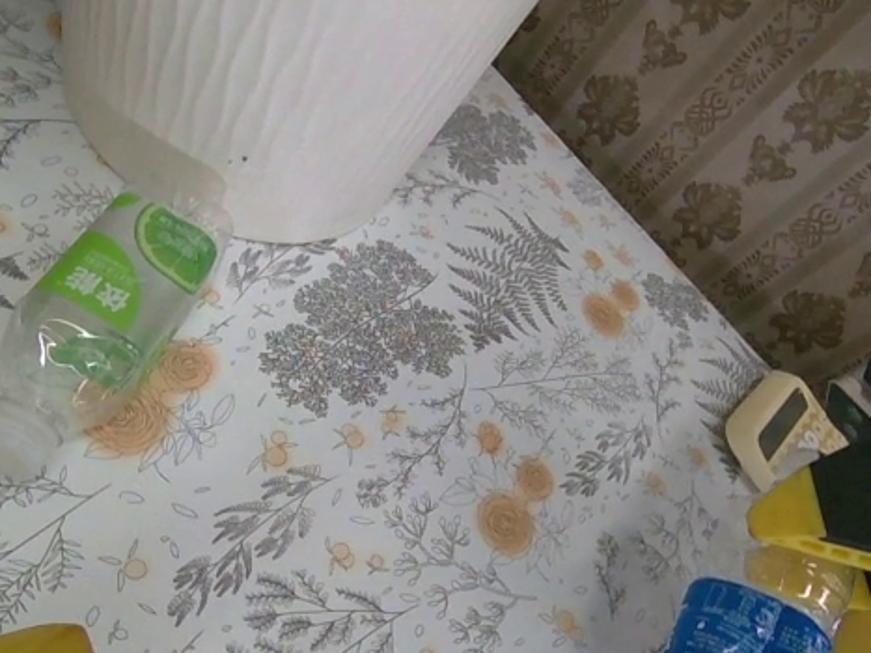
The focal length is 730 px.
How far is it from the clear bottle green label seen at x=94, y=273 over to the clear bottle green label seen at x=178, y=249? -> Somewhere around 1.6 in.
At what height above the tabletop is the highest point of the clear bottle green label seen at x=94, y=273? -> It reaches 2.2 in.
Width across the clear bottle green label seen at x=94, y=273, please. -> About 1.5 in, judging by the image.
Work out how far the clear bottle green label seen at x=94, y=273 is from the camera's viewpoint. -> That's 12.6 in.
